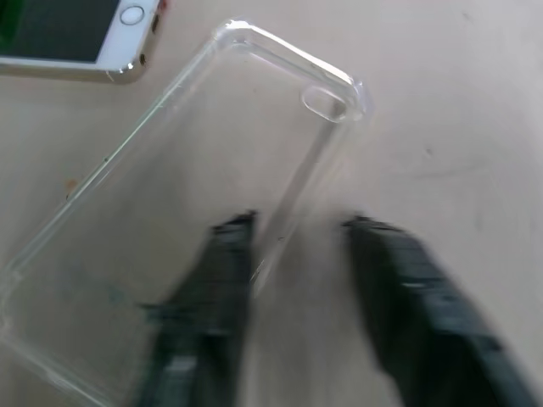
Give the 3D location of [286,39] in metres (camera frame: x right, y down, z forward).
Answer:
(0.007, -0.064, 0.130)

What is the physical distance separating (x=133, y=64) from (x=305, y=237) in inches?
3.57

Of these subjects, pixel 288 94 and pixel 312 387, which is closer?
pixel 312 387

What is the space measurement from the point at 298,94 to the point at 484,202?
73 millimetres

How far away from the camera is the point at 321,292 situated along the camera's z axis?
9.6 centimetres

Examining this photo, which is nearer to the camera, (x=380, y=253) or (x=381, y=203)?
(x=380, y=253)

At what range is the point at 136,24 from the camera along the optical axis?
130mm

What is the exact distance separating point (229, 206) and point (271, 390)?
0.179 ft

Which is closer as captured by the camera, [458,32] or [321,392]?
[321,392]

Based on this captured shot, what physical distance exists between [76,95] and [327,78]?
0.096 metres

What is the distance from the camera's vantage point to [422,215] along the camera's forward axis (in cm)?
10.7

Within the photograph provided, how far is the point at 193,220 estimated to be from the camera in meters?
0.107

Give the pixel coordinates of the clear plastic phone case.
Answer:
(170, 212)

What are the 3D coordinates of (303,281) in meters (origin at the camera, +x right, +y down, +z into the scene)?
(0.011, 0.023, 0.098)

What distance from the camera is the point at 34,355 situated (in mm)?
89

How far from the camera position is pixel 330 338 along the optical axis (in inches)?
3.54

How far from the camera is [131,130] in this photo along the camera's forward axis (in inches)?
4.69

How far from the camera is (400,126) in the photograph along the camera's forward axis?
117 millimetres
